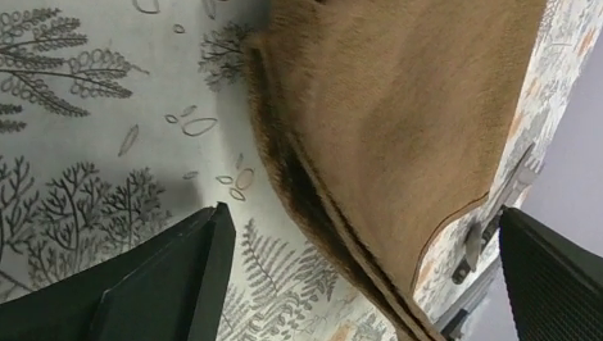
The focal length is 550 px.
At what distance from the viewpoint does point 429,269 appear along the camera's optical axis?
17.92 inches

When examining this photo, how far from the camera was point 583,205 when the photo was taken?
83.6 centimetres

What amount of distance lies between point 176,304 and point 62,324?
0.039 m

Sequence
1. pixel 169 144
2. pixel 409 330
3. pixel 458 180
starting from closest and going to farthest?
pixel 169 144 < pixel 409 330 < pixel 458 180

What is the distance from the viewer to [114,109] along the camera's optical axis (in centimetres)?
11.8

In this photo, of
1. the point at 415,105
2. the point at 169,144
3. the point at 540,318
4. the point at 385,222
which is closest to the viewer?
the point at 540,318

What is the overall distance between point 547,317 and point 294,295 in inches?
5.79

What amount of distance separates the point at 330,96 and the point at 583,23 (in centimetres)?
52.7

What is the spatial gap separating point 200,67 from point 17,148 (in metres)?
0.043

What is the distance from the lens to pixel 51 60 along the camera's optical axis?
0.335ft

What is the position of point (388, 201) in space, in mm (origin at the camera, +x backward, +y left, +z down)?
(-258, -41, 15)

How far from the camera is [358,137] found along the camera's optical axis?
19.8cm

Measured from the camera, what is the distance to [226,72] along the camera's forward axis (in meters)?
0.140

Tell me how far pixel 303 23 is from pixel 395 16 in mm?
46

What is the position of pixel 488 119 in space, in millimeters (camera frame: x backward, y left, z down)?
(-314, -110, -30)

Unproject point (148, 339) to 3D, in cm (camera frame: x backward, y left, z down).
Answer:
(-10.0, 2.6, 2.9)

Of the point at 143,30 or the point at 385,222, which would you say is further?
the point at 385,222

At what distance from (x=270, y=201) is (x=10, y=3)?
108 mm

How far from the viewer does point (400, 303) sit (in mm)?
178

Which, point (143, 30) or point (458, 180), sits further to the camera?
point (458, 180)

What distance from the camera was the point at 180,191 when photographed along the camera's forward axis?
0.147 meters

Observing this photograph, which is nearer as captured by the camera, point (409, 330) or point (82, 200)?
point (82, 200)

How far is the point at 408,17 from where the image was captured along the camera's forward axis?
0.180 metres
